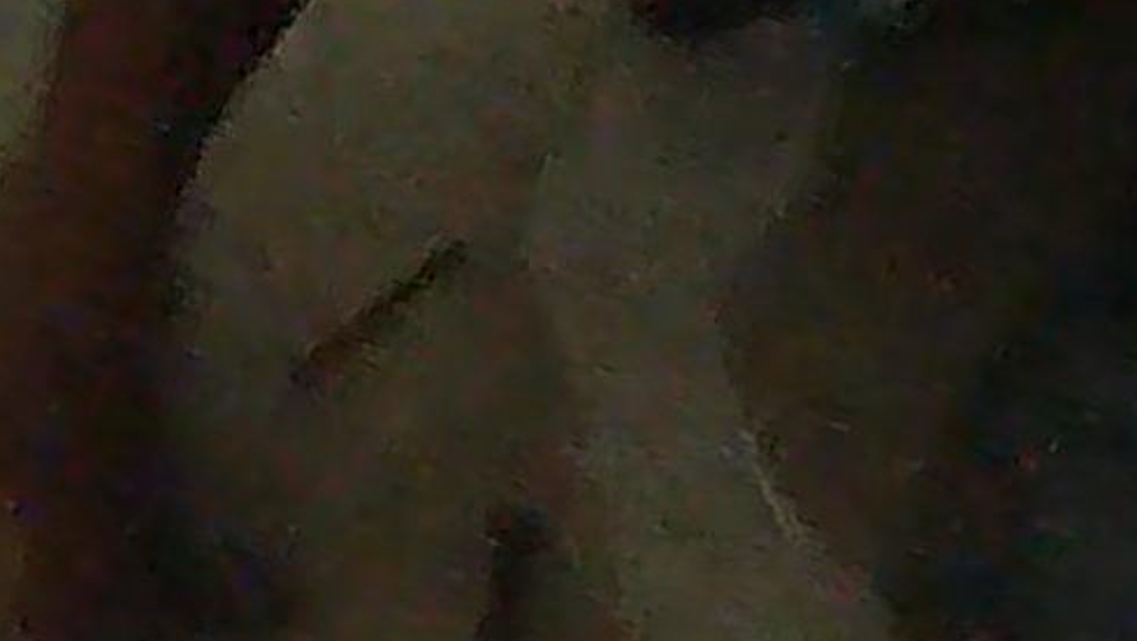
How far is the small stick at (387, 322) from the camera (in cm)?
60.4
